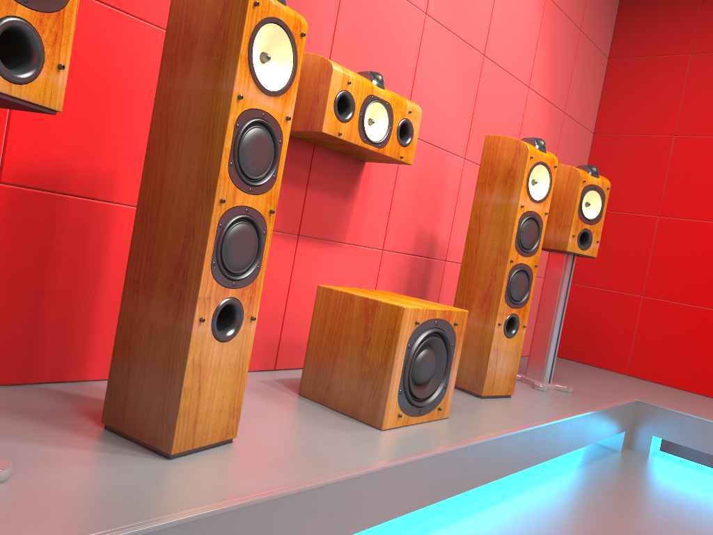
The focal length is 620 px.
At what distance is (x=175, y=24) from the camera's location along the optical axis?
1.34 metres

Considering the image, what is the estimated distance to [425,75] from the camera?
8.65 ft

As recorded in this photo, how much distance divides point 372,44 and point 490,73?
892 millimetres

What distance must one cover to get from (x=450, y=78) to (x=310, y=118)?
1.07 meters

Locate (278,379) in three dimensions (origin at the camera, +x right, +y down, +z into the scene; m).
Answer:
(-0.27, 0.39, 2.14)

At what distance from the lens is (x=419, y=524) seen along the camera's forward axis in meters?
1.78

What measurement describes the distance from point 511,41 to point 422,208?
1.06 metres

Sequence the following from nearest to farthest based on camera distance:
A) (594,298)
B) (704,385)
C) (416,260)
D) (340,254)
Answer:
(340,254)
(416,260)
(704,385)
(594,298)

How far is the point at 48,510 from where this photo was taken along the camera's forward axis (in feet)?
3.28

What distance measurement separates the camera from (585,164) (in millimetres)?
4071

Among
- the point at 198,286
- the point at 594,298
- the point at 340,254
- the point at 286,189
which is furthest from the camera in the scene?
the point at 594,298

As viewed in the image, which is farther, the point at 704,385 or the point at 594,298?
the point at 594,298

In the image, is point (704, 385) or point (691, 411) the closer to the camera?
point (691, 411)

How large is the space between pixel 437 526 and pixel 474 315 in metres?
0.92

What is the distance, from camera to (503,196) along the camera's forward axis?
2435mm

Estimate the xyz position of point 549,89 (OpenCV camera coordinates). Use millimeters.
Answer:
(1101, -1013, 3517)

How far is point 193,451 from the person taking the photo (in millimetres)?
1345

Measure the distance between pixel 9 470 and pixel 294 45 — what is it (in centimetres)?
102

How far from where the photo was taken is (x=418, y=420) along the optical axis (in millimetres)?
1887

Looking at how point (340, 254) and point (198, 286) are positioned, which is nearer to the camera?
point (198, 286)

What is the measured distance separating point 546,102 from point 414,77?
1.26 metres

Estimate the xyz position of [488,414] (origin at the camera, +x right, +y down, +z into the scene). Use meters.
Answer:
(0.46, 0.52, 2.17)

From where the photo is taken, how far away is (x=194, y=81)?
4.28 ft
